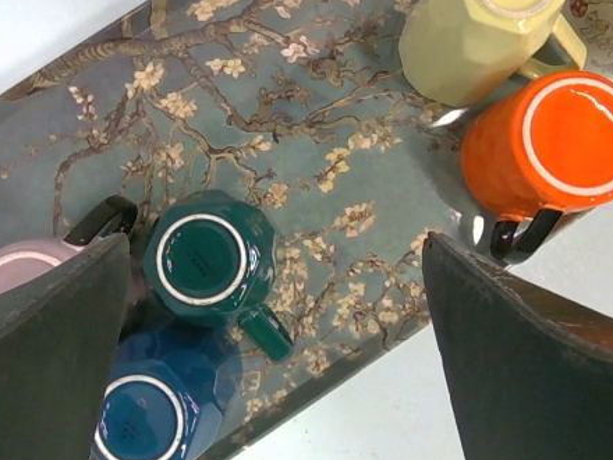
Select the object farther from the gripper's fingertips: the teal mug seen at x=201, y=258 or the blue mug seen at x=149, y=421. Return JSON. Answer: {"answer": "blue mug"}
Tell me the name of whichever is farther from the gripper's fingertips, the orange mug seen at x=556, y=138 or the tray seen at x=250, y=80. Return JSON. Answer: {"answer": "tray"}
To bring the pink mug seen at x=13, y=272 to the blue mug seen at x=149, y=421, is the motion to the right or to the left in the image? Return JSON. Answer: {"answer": "right"}
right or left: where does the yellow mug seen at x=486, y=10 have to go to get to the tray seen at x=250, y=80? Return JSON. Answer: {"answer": "left"}
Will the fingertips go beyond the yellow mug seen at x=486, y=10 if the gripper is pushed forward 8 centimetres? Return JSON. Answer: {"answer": false}
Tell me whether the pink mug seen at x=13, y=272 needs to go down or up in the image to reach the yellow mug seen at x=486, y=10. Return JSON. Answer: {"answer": "up"}
